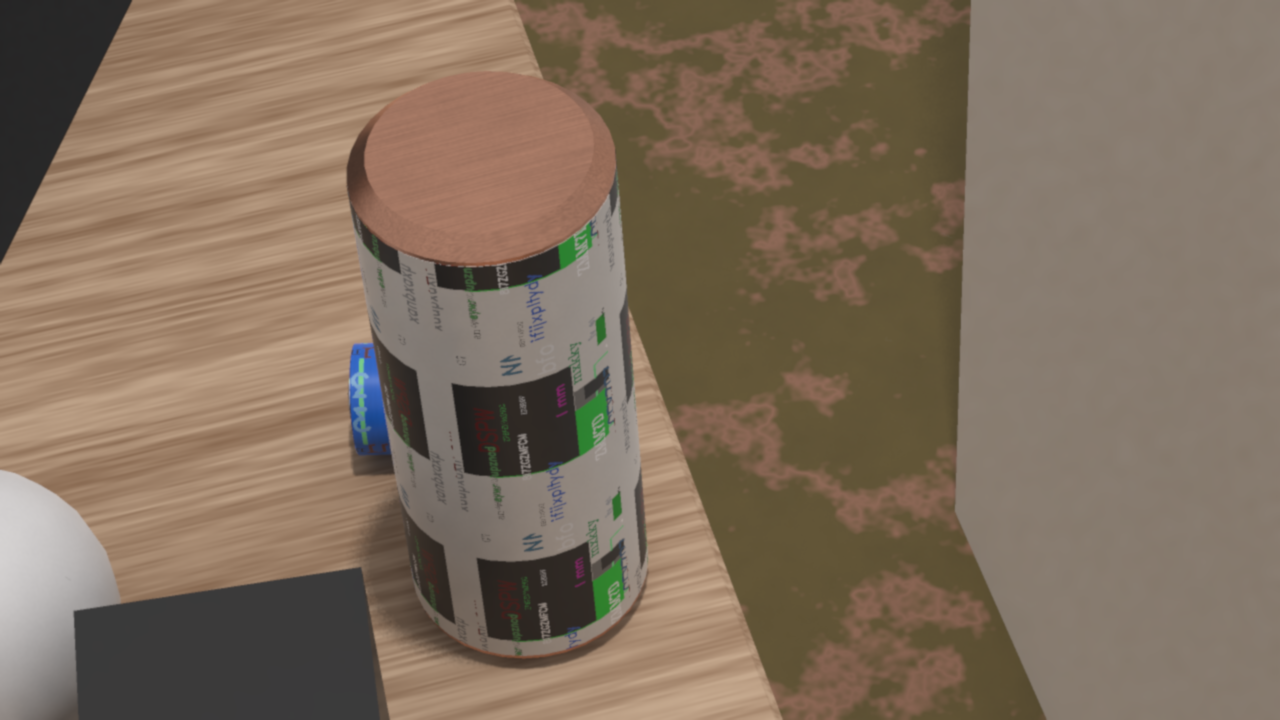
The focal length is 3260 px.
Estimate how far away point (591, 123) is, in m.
0.640
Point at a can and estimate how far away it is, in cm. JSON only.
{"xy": [504, 357], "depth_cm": 64.2}
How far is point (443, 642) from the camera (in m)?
0.724
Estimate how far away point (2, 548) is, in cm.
66.7
